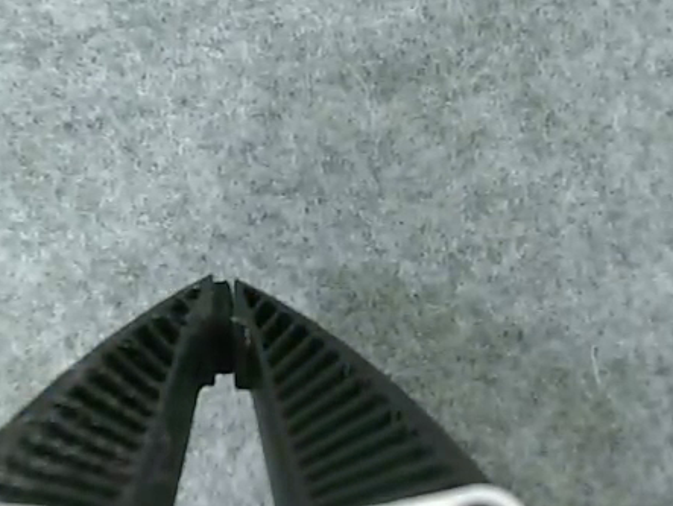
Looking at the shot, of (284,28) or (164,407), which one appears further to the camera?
(284,28)

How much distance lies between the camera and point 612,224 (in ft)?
0.499

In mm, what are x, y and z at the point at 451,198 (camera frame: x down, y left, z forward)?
(-12, -25, 149)

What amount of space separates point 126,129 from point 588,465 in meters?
0.119

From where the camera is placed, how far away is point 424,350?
148mm

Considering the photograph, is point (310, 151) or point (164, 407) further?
point (310, 151)

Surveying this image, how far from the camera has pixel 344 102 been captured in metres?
0.147

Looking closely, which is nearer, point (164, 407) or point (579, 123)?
point (164, 407)

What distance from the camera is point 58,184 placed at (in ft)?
0.465

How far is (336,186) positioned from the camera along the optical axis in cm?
14.7

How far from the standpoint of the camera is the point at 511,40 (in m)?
0.150

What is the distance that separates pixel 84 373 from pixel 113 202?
53 millimetres

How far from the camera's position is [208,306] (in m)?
0.119

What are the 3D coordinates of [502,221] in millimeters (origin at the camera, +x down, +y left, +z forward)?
(-7, -35, 150)

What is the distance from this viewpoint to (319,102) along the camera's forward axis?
147mm

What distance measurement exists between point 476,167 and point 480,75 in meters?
0.020

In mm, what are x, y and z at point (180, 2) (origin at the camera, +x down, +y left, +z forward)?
(-54, 34, 144)

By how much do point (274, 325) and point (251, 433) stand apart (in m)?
0.038

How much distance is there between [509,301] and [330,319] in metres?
0.038

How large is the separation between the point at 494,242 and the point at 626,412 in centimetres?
4.4

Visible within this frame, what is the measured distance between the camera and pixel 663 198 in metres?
0.153
